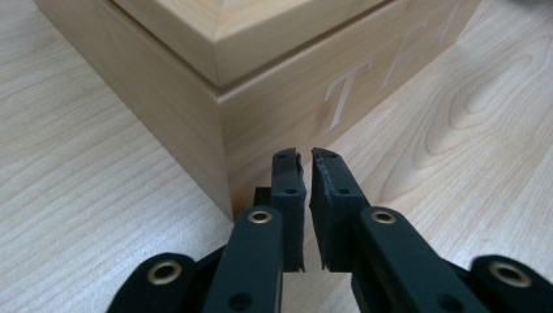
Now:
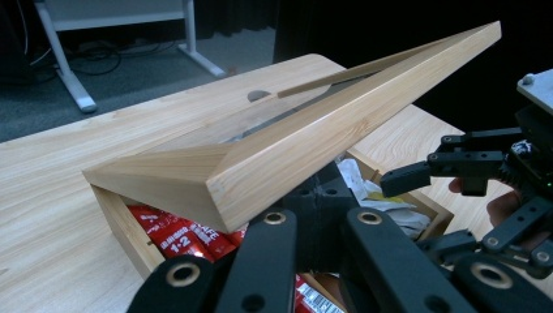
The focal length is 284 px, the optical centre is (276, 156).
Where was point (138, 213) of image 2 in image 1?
out of view
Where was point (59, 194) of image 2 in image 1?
out of view
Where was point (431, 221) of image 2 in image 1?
out of view
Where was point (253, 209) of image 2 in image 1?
moved
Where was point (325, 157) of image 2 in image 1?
moved
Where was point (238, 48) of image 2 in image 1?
out of view
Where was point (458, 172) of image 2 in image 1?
moved
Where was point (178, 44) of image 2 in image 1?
out of view
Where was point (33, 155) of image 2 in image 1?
out of view
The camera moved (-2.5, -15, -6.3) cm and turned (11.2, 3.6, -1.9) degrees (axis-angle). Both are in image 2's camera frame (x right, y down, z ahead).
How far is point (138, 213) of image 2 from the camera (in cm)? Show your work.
In image 1: out of view, so can't triangulate
Estimated depth ≈ 23.6 cm
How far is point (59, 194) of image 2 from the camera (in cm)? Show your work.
In image 1: out of view, so can't triangulate
Estimated depth ≈ 30.0 cm
